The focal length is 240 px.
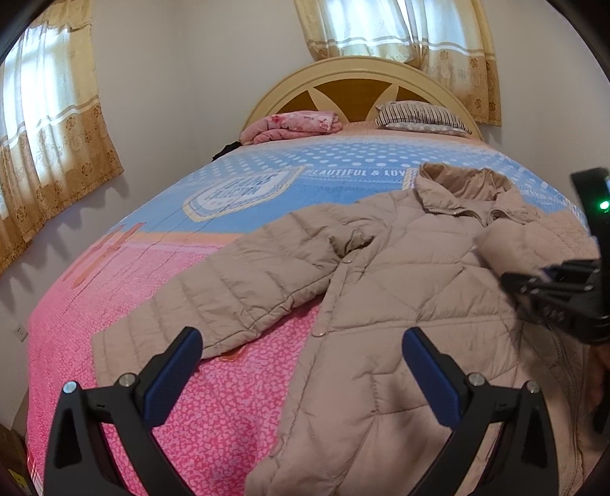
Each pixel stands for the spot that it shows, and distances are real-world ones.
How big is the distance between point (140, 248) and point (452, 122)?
1509 millimetres

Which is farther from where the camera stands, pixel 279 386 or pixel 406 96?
pixel 406 96

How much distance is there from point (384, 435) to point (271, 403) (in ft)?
0.296

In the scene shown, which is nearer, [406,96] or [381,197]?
[381,197]

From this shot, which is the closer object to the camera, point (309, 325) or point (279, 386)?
point (279, 386)

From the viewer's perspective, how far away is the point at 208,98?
163.3 centimetres

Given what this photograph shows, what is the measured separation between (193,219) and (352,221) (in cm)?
35.1

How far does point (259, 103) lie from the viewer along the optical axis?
5.050ft

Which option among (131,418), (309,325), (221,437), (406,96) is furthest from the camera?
(406,96)

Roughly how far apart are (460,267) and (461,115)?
1.580m

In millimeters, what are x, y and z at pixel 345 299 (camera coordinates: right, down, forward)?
(35, 44, 201)

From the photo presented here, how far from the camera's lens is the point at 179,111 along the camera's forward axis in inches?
61.00

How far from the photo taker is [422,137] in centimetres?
100.8

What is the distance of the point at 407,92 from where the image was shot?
123.3cm

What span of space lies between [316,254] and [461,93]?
169.7cm

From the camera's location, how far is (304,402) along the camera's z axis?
0.409 feet

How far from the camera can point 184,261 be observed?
1.139 ft

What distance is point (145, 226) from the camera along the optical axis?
0.518 meters

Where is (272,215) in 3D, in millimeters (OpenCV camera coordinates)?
(-59, -59, 434)

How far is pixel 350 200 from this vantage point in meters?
0.444

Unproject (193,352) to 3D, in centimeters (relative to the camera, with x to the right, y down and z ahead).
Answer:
(-5.0, 4.7, 9.4)

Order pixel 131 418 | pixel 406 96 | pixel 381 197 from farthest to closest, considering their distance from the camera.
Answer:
1. pixel 406 96
2. pixel 381 197
3. pixel 131 418

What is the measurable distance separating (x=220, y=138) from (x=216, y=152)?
0.129 meters
